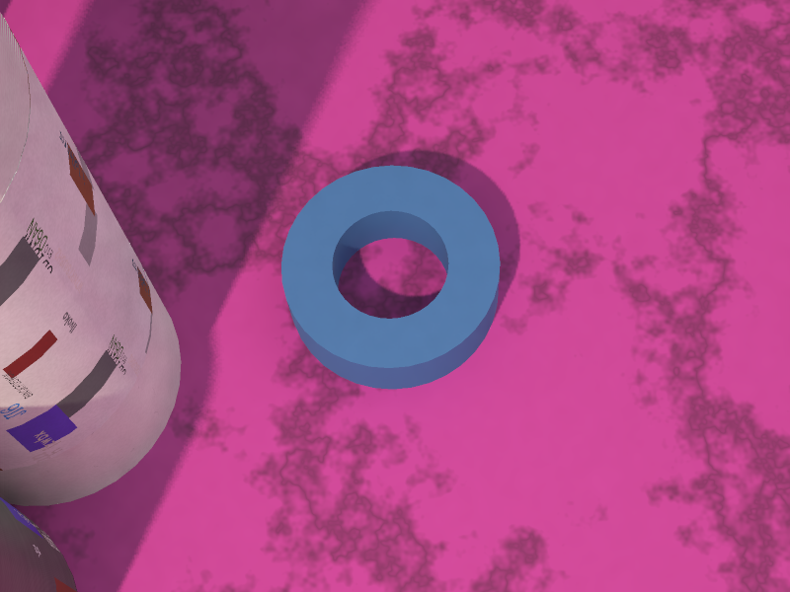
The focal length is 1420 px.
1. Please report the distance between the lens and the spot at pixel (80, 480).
Roughly 37.5 centimetres.
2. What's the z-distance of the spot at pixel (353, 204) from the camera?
Estimated at 39.6 centimetres.
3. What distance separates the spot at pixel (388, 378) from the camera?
That's 38.7 centimetres.
